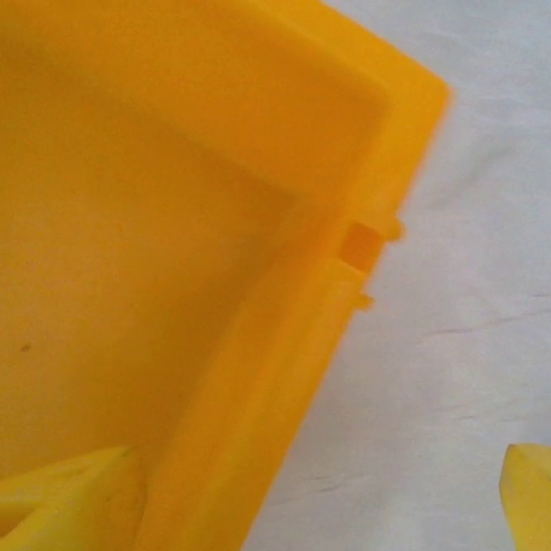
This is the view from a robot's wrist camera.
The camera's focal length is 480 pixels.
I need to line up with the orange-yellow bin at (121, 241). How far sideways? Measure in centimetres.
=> 6.0 cm to the left
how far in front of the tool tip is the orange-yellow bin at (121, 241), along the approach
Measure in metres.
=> 0.065 m
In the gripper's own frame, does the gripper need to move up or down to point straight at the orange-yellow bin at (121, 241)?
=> up
